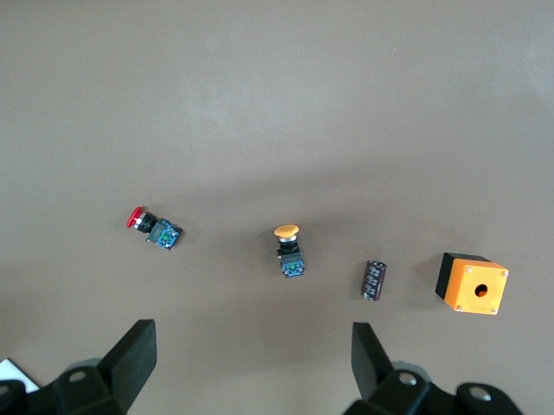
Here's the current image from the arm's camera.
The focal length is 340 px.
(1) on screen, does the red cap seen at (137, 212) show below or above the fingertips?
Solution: Above.
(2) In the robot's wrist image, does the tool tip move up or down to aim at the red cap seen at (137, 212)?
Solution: Up.
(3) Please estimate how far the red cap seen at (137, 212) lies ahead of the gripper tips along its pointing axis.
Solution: Approximately 35.6 cm.
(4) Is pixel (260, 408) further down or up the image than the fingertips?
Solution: Down.
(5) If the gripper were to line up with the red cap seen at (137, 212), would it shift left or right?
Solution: Left.
